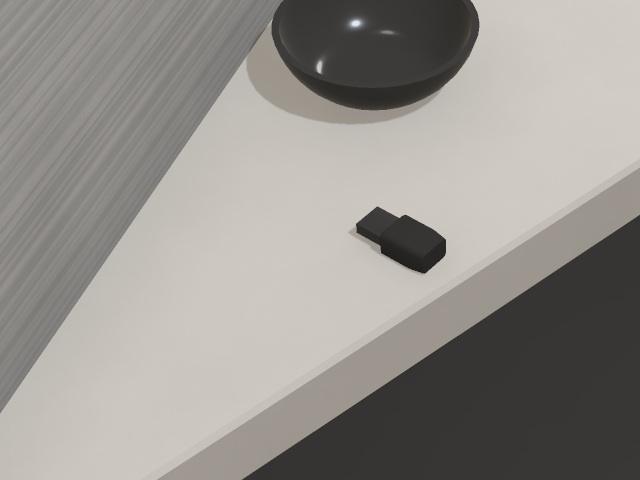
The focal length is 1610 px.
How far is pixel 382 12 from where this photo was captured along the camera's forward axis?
0.655 metres

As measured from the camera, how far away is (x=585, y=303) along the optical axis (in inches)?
68.22

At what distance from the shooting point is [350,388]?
0.547 meters

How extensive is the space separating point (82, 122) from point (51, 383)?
86 mm

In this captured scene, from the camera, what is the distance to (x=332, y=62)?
25.35 inches

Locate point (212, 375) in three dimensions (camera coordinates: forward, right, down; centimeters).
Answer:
(52.9, -3.5, 4.5)

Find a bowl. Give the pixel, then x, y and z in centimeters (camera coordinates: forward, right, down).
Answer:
(375, 47), at (65.0, 2.2, -7.8)

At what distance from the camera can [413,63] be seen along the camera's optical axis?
2.104 feet

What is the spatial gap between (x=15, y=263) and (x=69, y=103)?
2.15 inches

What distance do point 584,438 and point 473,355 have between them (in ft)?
0.506

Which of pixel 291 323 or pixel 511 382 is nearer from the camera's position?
pixel 291 323

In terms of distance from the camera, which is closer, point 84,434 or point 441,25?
point 84,434

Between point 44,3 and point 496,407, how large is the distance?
3.930ft

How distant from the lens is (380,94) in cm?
59.7

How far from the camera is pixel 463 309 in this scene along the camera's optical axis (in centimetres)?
56.9

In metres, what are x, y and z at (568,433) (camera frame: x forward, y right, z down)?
(1.602, 0.248, 0.193)

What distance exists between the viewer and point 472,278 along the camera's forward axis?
0.562 m
